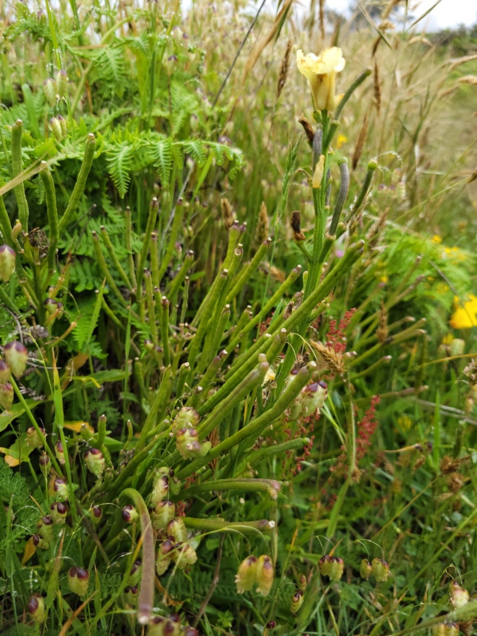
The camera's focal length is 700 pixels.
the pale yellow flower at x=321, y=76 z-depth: 29.5 cm.
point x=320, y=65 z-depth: 29.1 cm.
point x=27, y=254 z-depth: 35.4 cm.
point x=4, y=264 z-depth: 29.7 cm.
